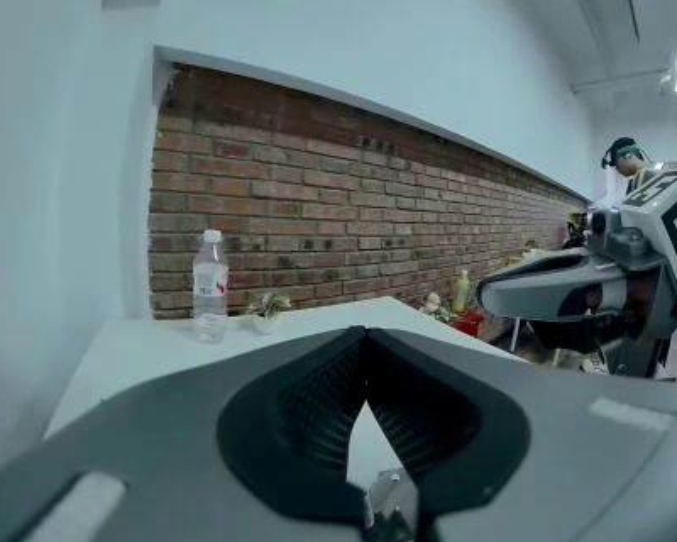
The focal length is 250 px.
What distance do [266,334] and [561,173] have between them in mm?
2789

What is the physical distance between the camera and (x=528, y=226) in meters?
1.808

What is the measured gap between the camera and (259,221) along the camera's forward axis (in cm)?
79.1

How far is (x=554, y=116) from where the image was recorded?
1.593 m

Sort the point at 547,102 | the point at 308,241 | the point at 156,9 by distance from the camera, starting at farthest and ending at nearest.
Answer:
the point at 547,102, the point at 308,241, the point at 156,9

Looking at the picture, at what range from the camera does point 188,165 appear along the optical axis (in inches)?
25.42

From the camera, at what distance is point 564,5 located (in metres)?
1.027

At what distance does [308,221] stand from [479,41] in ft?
4.552

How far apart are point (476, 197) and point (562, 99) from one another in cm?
210.3

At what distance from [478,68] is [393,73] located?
673 mm

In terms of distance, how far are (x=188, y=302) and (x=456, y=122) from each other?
4.106ft

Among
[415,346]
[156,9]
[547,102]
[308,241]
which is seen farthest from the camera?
[547,102]

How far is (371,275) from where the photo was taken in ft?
3.485

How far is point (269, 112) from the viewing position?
705 millimetres

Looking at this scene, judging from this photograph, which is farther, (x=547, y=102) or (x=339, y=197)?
(x=547, y=102)

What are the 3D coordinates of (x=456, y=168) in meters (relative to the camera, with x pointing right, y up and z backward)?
(0.623, 0.523, -1.185)

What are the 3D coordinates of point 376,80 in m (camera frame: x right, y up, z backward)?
(0.122, 0.637, -0.701)

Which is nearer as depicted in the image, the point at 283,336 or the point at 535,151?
the point at 283,336

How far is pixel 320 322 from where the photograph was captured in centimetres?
65.3

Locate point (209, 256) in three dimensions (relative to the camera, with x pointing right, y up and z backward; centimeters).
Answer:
(-24.4, 2.0, -46.5)

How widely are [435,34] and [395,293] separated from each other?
1.205 m

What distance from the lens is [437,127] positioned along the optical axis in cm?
91.0

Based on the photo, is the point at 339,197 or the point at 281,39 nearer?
the point at 281,39
